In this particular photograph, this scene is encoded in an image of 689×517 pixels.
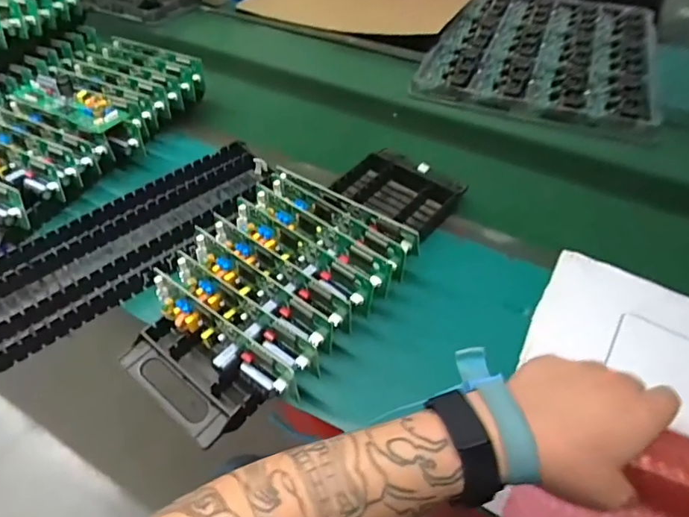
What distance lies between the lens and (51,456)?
1079mm

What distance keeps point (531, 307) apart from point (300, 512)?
366 mm

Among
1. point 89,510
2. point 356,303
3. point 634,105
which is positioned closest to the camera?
point 356,303

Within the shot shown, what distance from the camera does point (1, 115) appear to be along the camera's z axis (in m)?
0.672

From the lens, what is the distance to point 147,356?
1.605 feet

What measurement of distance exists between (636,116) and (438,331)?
1.899 feet

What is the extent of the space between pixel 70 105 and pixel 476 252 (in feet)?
1.916

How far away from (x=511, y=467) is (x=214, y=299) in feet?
1.040

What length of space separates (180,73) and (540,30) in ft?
2.486

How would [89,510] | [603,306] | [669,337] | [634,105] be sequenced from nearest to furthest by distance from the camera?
[669,337], [603,306], [634,105], [89,510]

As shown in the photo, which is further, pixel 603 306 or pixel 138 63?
pixel 138 63

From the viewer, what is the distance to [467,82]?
0.883 metres

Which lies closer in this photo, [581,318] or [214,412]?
[214,412]

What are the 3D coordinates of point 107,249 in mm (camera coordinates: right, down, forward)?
(-302, -11, 609)

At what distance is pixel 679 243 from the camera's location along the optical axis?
0.814 metres

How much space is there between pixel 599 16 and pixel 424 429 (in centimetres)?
114.7

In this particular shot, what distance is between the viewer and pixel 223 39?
1.070 meters

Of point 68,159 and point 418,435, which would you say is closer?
point 418,435

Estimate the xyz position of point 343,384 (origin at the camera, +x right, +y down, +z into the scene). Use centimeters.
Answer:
(-0.2, 13.2, 52.5)

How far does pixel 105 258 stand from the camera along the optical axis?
1.979 feet

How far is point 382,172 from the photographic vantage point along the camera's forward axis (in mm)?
679

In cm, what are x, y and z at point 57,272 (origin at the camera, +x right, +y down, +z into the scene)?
(-34.6, 1.7, 57.3)

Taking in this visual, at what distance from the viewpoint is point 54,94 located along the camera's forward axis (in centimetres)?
68.6
